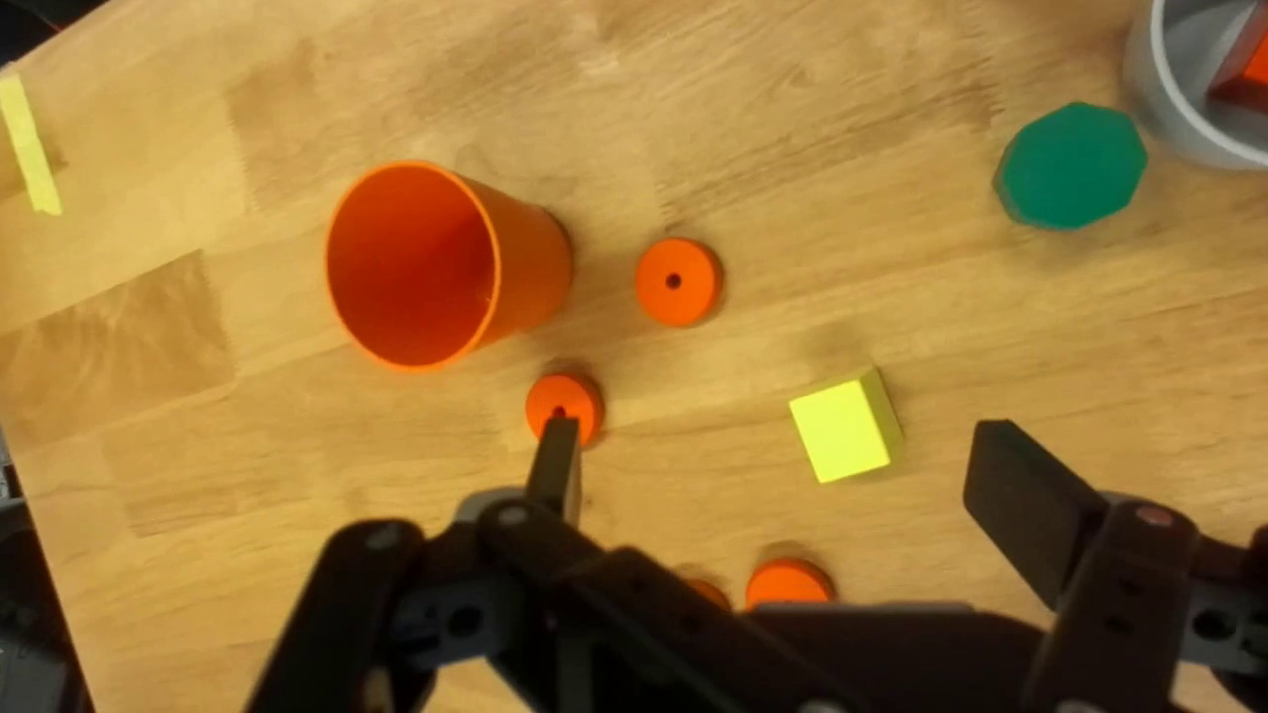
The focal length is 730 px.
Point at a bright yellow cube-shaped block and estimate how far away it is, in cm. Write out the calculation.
Position in the image: (841, 433)
Endpoints: (803, 444), (893, 410)
Apparent span = √((893 - 803)² + (444 - 410)²) = 96 px
Physical span ≈ 3.9 cm
Depth = focal length × physical span / apparent span = 730 × 3.9 / 96 = 29.7 cm
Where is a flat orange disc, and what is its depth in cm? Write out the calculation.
Position in the image: (685, 302)
Endpoints: (679, 237), (679, 326)
Apparent span = 326 - 237 = 89 px
Physical span ≈ 3.7 cm
Depth = focal length × physical span / apparent span = 730 × 3.7 / 89 = 30.3 cm
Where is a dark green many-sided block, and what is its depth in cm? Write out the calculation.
Position in the image: (1071, 167)
Endpoints: (1045, 115), (1094, 222)
Apparent span = √((1094 - 1045)² + (222 - 115)²) = 118 px
Physical span ≈ 3.7 cm
Depth = focal length × physical span / apparent span = 730 × 3.7 / 118 = 22.9 cm
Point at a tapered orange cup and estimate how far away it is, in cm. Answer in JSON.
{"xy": [530, 263], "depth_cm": 27.8}
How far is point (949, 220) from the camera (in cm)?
27.7
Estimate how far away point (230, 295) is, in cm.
40.7
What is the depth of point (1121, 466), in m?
0.268
